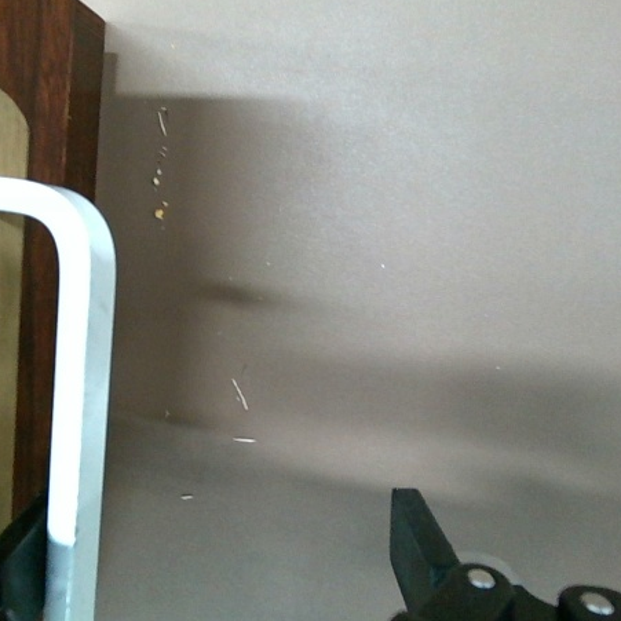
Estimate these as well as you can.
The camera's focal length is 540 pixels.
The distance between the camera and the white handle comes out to 12cm.
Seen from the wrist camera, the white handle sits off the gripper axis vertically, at 8cm up.
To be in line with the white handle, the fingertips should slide 3cm to the left.
